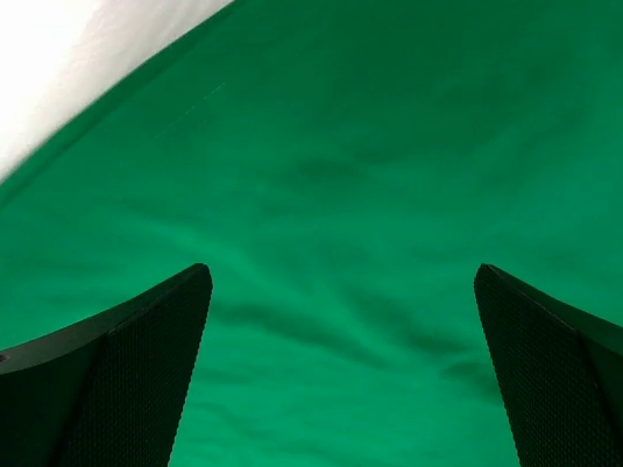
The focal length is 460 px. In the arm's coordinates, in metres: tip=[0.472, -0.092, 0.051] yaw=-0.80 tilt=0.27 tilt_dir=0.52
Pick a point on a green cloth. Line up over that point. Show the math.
Green cloth: pixel (416, 111)
Where the gripper would land: (335, 211)
Error right in the picture ≈ 0.028 m
Error up in the picture ≈ 0.041 m
Picture right, in the arm's axes = (cos(yaw), sin(yaw)) = (cos(-0.80), sin(-0.80)) = (0.697, -0.717)
Picture up, in the arm's axes = (-sin(yaw), cos(yaw)) = (0.717, 0.697)
Move = error right · picture right + error up · picture up = 0.028 · (0.697, -0.717) + 0.041 · (0.717, 0.697) = (0.049, 0.009) m
Goal = tip + move = (0.472, -0.092) + (0.049, 0.009) = (0.521, -0.083) m
Distance to move = √(0.049² + 0.009²) = 0.050 m
Lined up to begin with (within 0.02 m)? 0.050 ≥ 0.02, so no
